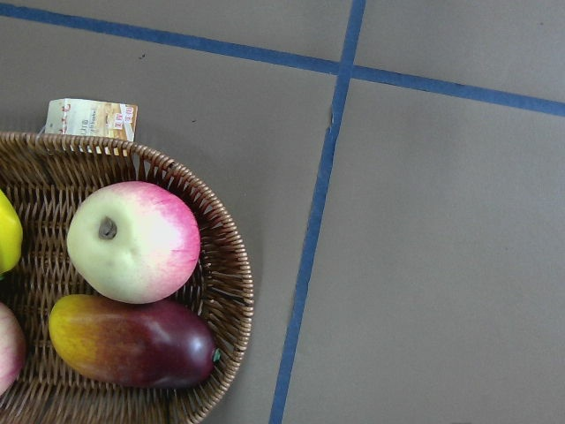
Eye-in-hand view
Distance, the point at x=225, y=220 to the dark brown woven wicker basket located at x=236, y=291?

~5.3 cm

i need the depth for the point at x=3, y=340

~28.7 cm

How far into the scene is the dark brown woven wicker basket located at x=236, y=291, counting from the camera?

~29.2 cm

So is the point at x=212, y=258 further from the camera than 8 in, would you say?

yep

